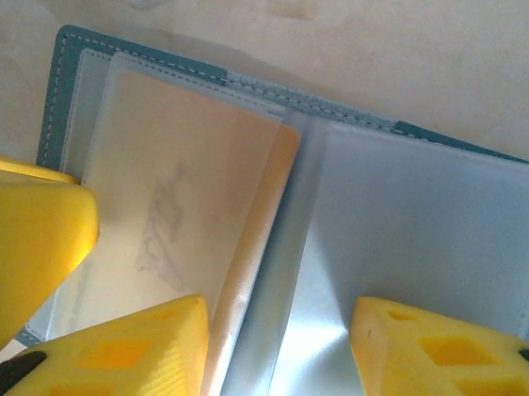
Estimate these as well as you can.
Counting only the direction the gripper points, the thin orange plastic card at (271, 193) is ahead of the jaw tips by 0.010 m.
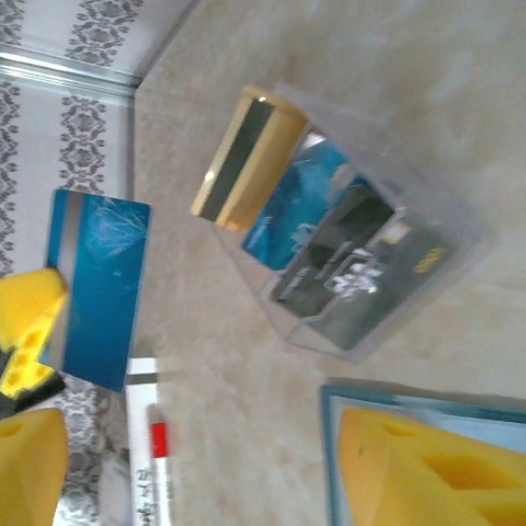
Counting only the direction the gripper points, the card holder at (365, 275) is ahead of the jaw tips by 0.126 m.
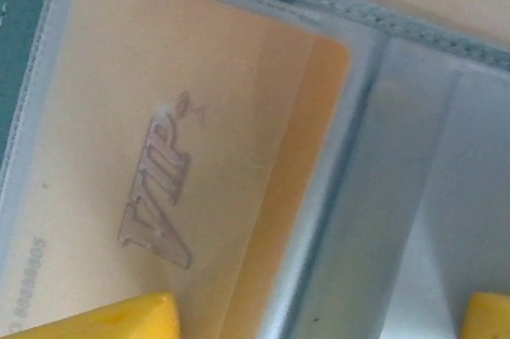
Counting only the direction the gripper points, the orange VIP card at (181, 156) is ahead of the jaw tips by 0.012 m.
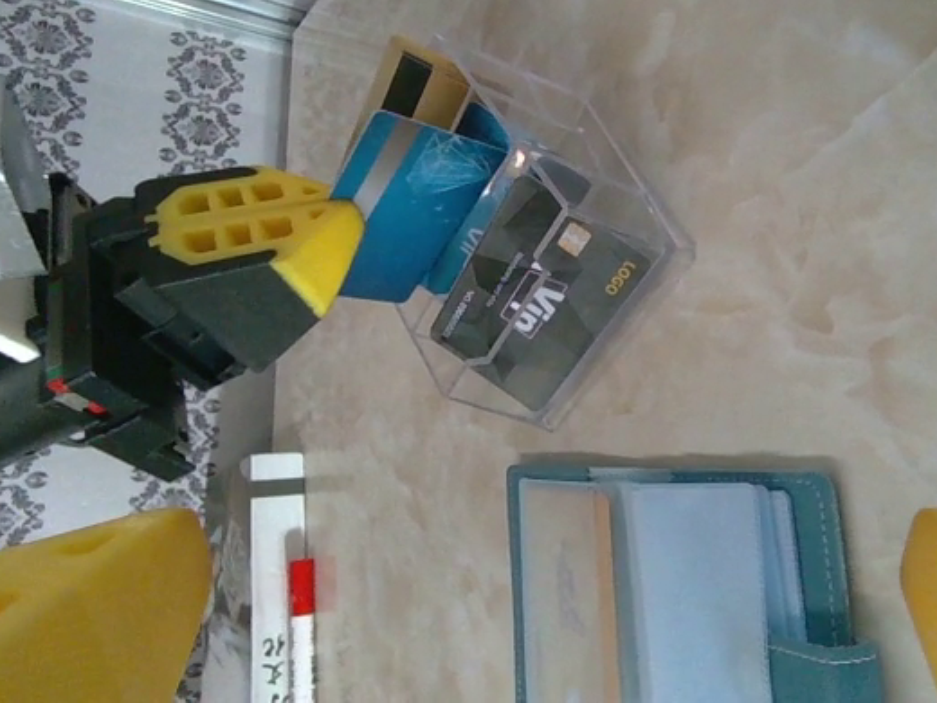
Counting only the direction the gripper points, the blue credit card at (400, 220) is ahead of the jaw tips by 0.176 m.
